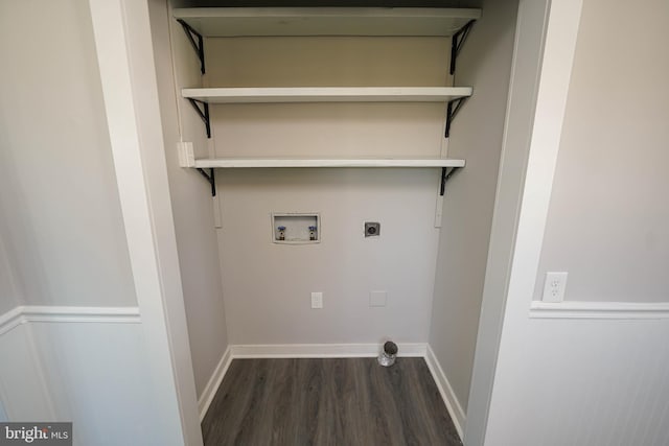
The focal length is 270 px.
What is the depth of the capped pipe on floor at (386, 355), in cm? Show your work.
Edges: (392, 340), (384, 366)
True size ≈ 18.7 cm
Apparent size = √((392 − 384)² + (366 − 340)²) = 27 px
Depth = focal length × true size / apparent size = 270 × 18.7 / 27 = 187.0 cm
